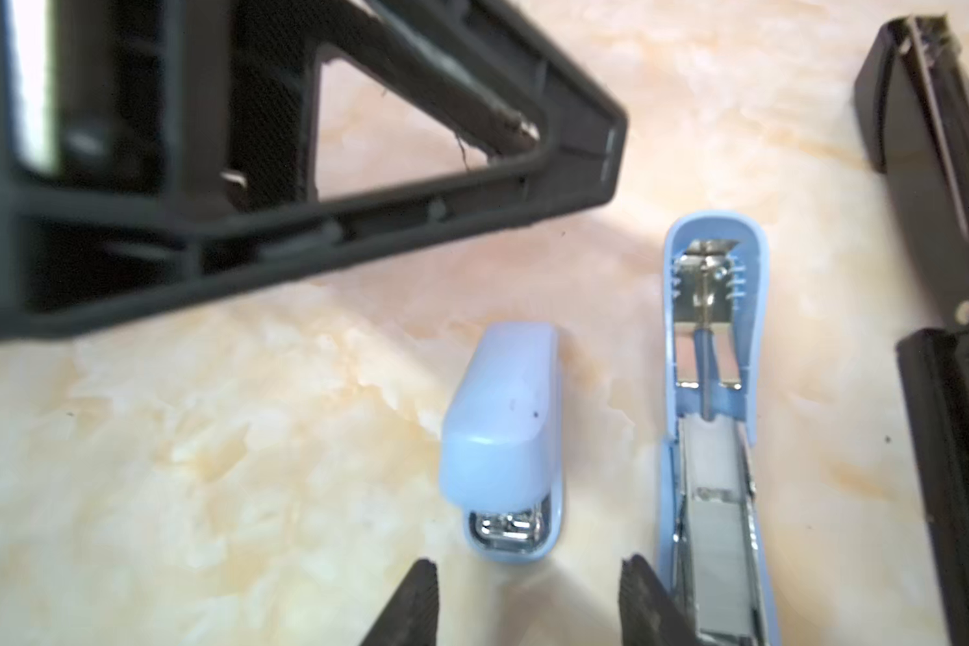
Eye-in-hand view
Q1. To set a cup at the far left of the pair in the image, next to which object should it go, the open light-blue stapler at 711,359 or the closed light-blue stapler at 506,440?
A1. The closed light-blue stapler

Q2. Nudge the closed light-blue stapler at 506,440 a little leftward in the picture: are the open light-blue stapler at 711,359 and the closed light-blue stapler at 506,440 then further apart or closer together?
A2. Further apart

Q3. Picture a shutter sliding up over the image from the bottom. Which gets covered first: the closed light-blue stapler at 506,440 or the grey strip at 725,549?
A3. The grey strip

Q4. If the gripper moves right in the camera's view, relative to the grey strip at 725,549 is it heading away from it or toward it?
A4. Toward it

Q5. If objects were handed over in order from the top of the image to the bottom, which of the grey strip at 725,549 or the open light-blue stapler at 711,359 would be handed over last?
A5. The grey strip

Q6. From the point of view of a person staring straight into this camera, is the grey strip at 725,549 toward their right or left?
A6. Left

